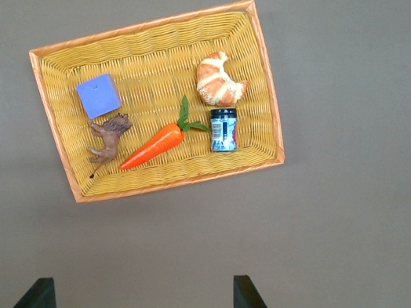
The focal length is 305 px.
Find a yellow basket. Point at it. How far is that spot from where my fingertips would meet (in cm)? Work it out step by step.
Where the fingertips would meet: pixel (145, 280), depth ≈ 16.4 cm
Yellow basket: pixel (61, 138), depth ≈ 53.1 cm
Ahead = object depth - fingertip depth = 53.1 - 16.4 = 36.7 cm
Right of the fingertips ≈ -17.2 cm
Down from the fingertips ≈ -11.6 cm
Straight-line distance = √(ahead² + right² + down²) = √(36.7² + (-17.2)² + (-11.6)²) = 42.2 cm
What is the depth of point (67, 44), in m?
0.494
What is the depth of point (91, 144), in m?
0.589
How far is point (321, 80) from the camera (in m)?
0.568
